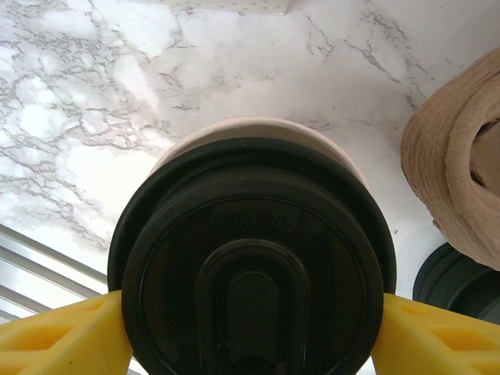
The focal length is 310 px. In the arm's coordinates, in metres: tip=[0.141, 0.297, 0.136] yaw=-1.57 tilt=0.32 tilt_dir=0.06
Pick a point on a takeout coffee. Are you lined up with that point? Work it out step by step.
Takeout coffee: pixel (250, 258)
Going straight down, the gripper lands at: (251, 306)
Gap right in the picture ≈ 0.000 m
Gap up in the picture ≈ 0.019 m
Picture right, in the arm's axes = (cos(yaw), sin(yaw)) = (cos(-1.57), sin(-1.57)) = (0.001, -1.000)
Picture up, in the arm's axes = (-sin(yaw), cos(yaw)) = (1.000, 0.001)
Move = gap right * picture right + gap up * picture up = 0.000 * (0.001, -1.000) + 0.019 * (1.000, 0.001) = (0.019, 0.000) m
New position = tip + move = (0.141, 0.297) + (0.019, 0.000) = (0.160, 0.297) m
Length of the move = sqrt(0.019^2 + 0.000^2) = 0.019 m
Lined up (within 0.02 m)? 0.019 < 0.02, so yes
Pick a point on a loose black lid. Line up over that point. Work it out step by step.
Loose black lid: pixel (457, 281)
Going straight down, the gripper lands at: (251, 306)
Gap right in the picture ≈ 0.128 m
Gap up in the picture ≈ -0.035 m, after correcting for the viewing angle (in raw pixels, the point is above the landing spot)
Picture right, in the arm's axes = (cos(yaw), sin(yaw)) = (cos(-1.57), sin(-1.57)) = (0.001, -1.000)
Picture up, in the arm's axes = (-sin(yaw), cos(yaw)) = (1.000, 0.001)
Move = gap right * picture right + gap up * picture up = 0.128 * (0.001, -1.000) + (-0.035) * (1.000, 0.001) = (-0.035, -0.128) m
New position = tip + move = (0.141, 0.297) + (-0.035, -0.128) = (0.106, 0.169) m
Length of the move = sqrt((-0.035)^2 + (-0.128)^2) = 0.133 m
Lined up to begin with (within 0.02 m)? 0.133 >= 0.02, so no
